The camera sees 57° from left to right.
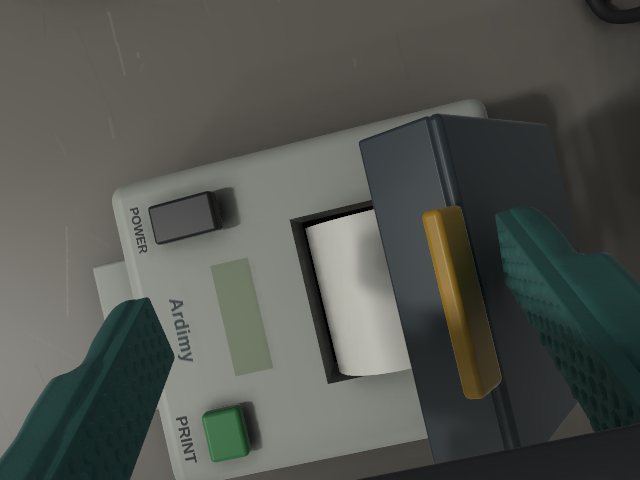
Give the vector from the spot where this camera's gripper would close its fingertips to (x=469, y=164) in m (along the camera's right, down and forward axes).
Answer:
(0.036, -0.032, -0.002)

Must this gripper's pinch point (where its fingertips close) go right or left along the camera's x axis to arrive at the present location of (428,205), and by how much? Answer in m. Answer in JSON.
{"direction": "right", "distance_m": 0.025}

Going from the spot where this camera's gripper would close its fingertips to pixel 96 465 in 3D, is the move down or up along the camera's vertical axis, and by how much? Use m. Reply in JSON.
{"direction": "down", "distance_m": 0.029}

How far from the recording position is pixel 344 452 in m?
0.238

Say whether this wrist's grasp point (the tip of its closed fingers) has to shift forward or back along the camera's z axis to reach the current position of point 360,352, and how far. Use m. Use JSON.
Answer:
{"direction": "forward", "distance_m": 0.074}

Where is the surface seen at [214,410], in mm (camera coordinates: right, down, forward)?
(-42, 69, 237)

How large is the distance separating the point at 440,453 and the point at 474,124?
87mm

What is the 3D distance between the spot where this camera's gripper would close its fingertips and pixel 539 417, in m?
0.065

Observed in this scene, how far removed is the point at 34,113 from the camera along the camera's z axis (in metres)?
0.302

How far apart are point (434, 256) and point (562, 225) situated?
8.8 cm

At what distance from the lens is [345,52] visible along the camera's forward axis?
28.8 cm

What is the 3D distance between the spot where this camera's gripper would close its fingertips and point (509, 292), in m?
0.048

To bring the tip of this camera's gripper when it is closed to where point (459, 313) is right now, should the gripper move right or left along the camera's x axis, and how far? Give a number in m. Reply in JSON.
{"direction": "right", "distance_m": 0.030}

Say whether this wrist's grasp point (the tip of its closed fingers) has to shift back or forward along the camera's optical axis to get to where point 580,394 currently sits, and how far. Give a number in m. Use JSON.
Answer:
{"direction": "back", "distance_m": 0.049}

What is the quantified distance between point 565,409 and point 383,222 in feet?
0.253

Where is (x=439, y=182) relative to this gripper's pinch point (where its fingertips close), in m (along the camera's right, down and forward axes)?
(0.028, -0.027, -0.008)

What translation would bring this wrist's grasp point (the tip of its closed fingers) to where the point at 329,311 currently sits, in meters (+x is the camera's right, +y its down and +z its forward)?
(0.002, 0.016, 0.086)

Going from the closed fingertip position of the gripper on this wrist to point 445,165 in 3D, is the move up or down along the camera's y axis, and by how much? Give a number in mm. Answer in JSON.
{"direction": "up", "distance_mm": 31}

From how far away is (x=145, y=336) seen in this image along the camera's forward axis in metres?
0.145

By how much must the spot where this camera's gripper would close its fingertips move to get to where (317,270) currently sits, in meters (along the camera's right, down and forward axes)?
(-0.003, 0.000, 0.088)
